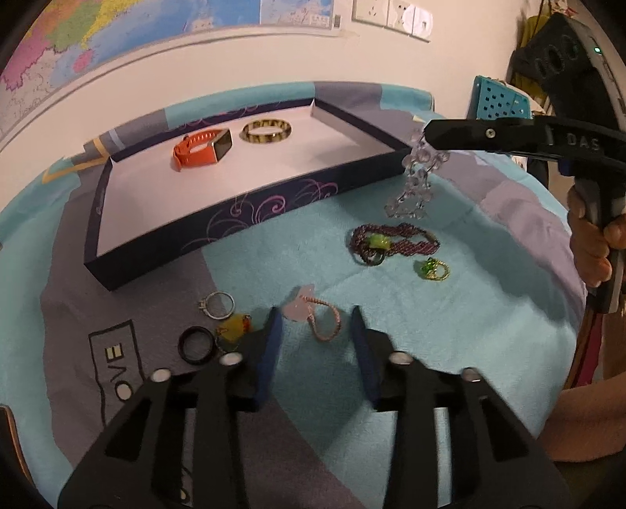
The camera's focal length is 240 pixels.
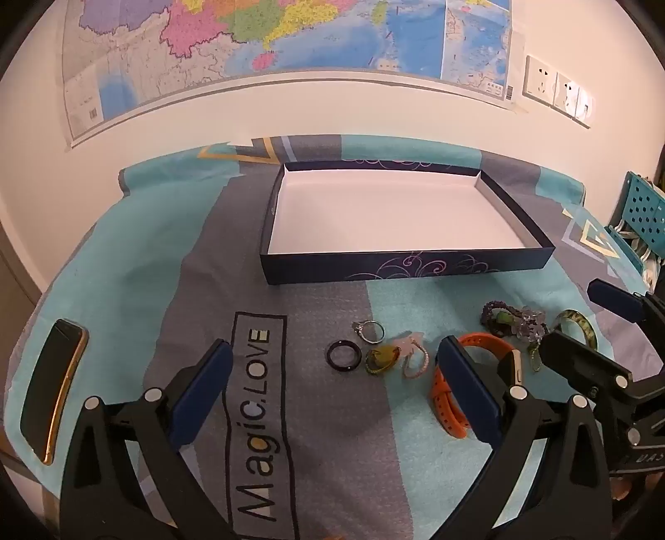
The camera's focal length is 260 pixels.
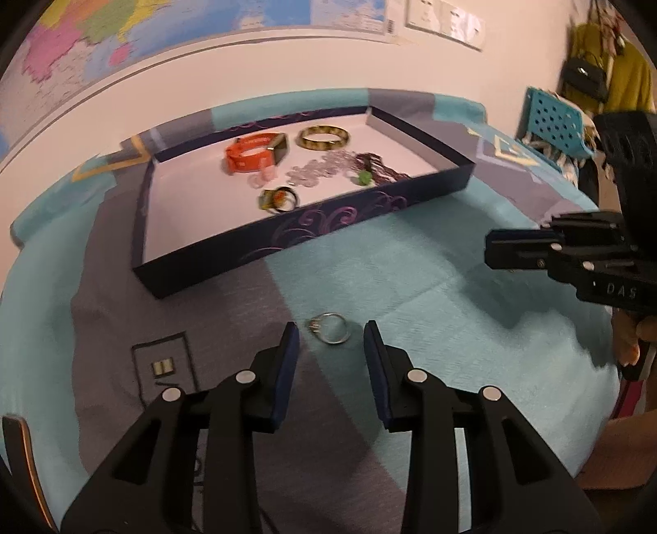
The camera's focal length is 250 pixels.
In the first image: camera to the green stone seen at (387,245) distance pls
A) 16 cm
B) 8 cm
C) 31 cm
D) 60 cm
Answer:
A) 16 cm
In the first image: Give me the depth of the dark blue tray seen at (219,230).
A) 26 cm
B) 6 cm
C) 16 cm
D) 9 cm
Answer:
C) 16 cm
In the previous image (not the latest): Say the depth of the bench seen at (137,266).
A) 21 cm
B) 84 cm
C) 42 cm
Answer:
A) 21 cm
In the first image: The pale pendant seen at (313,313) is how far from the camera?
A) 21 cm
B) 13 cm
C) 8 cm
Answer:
B) 13 cm
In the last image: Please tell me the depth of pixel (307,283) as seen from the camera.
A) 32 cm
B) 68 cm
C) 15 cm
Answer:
C) 15 cm
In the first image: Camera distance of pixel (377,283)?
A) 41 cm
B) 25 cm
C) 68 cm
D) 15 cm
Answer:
D) 15 cm
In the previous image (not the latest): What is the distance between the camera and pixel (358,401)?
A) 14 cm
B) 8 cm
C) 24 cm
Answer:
A) 14 cm
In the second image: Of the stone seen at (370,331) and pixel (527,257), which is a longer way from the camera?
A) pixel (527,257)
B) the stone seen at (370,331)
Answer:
A) pixel (527,257)
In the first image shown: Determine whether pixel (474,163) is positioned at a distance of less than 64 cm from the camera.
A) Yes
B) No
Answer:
A) Yes
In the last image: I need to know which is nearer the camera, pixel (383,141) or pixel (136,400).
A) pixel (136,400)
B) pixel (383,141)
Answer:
A) pixel (136,400)
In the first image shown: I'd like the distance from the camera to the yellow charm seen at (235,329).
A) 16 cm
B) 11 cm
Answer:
B) 11 cm
